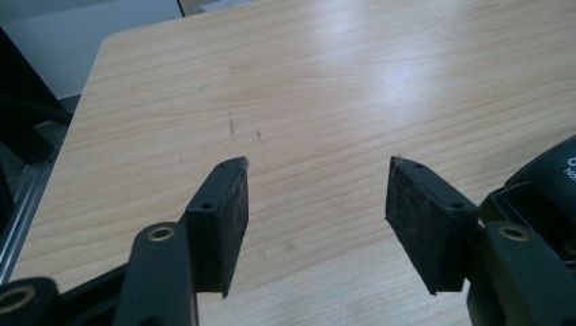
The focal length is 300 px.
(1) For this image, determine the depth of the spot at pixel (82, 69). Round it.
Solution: About 129 cm.
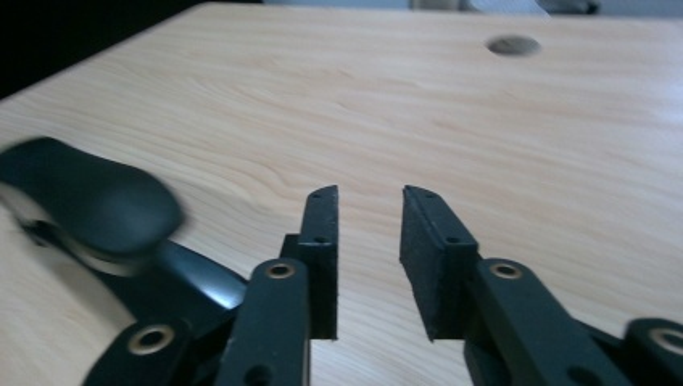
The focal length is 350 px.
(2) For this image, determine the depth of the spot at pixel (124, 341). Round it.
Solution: About 6 cm.
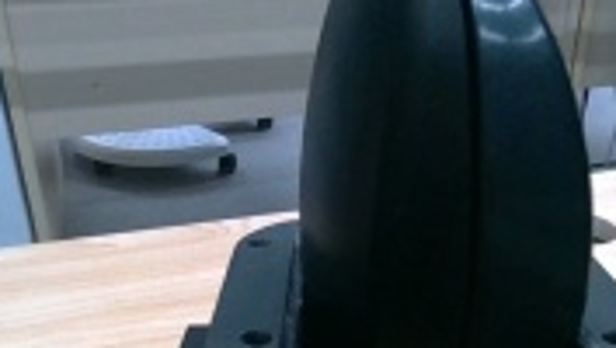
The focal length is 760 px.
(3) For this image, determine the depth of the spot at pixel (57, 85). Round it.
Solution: About 145 cm.
